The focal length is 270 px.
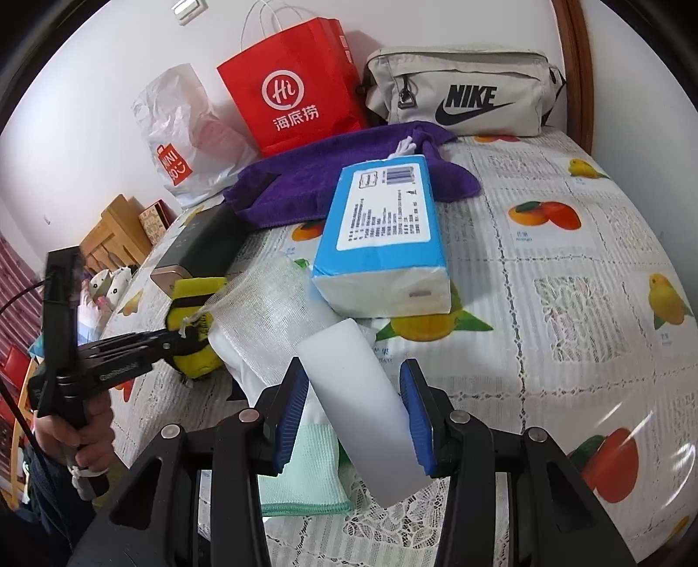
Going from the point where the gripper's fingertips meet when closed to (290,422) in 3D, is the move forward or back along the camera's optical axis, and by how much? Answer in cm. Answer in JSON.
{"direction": "back", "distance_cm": 5.2}

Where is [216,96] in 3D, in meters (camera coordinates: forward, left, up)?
(0.467, 0.350, 0.506)

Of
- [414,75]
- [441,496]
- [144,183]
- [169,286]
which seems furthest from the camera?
[144,183]

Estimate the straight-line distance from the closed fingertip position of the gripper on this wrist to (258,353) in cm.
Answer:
7.7

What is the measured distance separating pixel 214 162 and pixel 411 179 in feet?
1.503

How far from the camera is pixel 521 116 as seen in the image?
314mm

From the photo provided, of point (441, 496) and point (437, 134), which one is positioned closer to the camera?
point (441, 496)

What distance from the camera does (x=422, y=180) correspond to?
20.8cm

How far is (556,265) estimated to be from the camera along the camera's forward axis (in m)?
0.183

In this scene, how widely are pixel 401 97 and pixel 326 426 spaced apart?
0.479 m

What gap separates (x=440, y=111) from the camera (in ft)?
1.157

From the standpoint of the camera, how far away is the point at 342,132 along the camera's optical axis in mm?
437

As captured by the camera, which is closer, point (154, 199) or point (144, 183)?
point (144, 183)

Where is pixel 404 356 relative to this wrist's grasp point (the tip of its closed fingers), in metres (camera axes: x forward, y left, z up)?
(0.052, -0.033, -0.005)

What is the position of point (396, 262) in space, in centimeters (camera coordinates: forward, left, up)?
(16.2, -2.6, 2.1)

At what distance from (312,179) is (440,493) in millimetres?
428

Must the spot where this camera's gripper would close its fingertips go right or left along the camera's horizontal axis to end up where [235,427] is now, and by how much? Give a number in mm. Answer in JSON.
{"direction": "left", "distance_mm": 36}

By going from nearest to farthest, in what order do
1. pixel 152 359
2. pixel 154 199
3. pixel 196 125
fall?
pixel 152 359 < pixel 196 125 < pixel 154 199

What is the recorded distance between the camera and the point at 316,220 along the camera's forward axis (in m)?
0.318

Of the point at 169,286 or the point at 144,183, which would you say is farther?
the point at 144,183

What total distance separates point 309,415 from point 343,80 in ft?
1.612

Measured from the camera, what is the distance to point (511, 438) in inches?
2.54

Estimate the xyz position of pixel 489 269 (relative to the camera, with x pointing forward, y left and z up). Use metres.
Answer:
(0.204, -0.112, 0.023)

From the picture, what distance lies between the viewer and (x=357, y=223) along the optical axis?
194mm

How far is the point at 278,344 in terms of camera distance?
0.580 feet

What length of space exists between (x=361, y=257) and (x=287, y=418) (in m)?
0.118

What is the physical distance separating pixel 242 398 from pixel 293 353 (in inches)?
2.82
